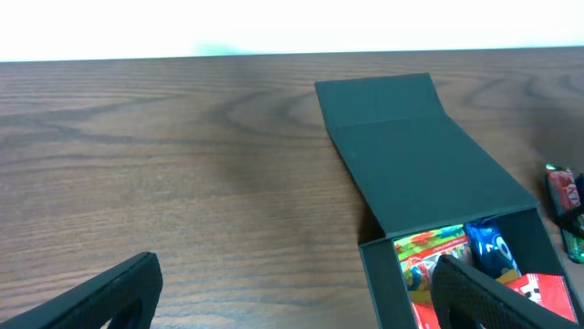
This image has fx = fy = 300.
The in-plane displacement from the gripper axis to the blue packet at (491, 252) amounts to 23.8 cm right and 17.8 cm down.
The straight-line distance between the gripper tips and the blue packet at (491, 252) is 35.9 cm.
